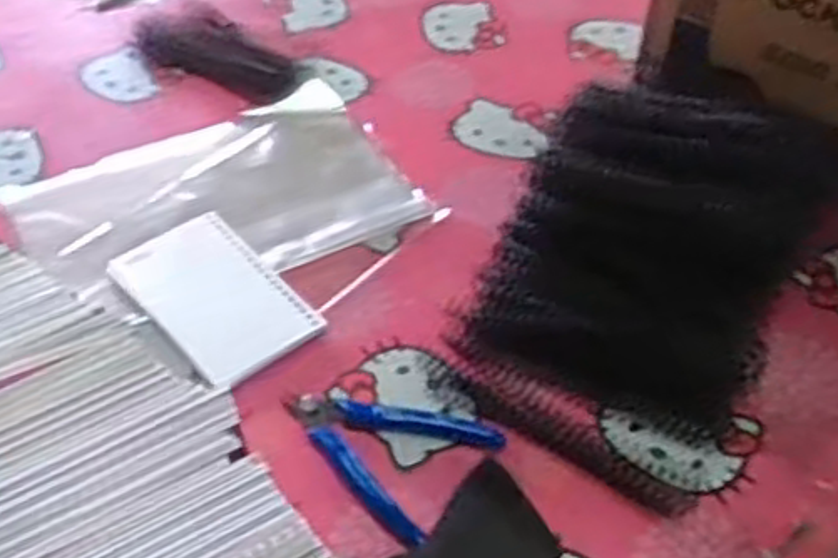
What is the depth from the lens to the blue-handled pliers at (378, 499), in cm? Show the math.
Edges: (287, 403), (504, 445)
True span across the line of sight ≈ 12.3 cm
Span in pixels = sqrt((504 - 287)^2 + (445 - 403)^2) = 221 px
Focal length ≈ 1030 px
Depth = focal length * true span / span in pixels = 1030 * 12.3 / 221 = 57.3 cm
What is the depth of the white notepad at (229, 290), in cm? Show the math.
Edges: (157, 236), (274, 361)
True span across the line of sight ≈ 10.8 cm
Span in pixels = sqrt((274 - 157)^2 + (361 - 236)^2) = 171 px
Depth = focal length * true span / span in pixels = 1030 * 10.8 / 171 = 65.1 cm
